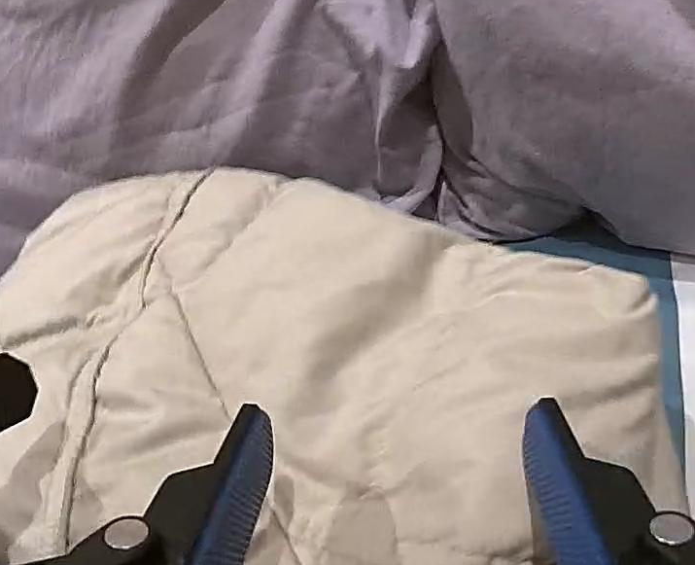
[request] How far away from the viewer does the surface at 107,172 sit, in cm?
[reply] Roughly 35.1 centimeters.
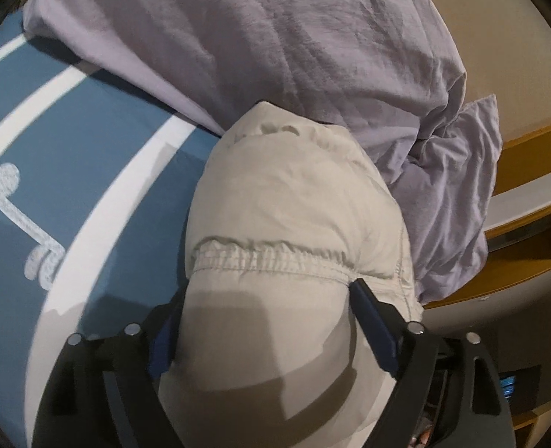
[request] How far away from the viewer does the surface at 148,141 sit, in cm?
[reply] Roughly 16.4 centimeters.
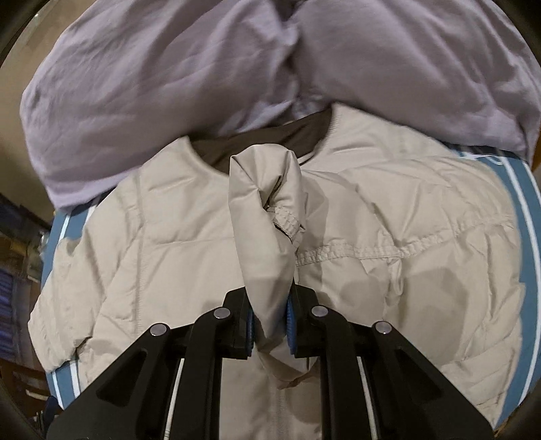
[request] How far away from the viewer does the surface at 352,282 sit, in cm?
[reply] Roughly 12.3 centimeters.
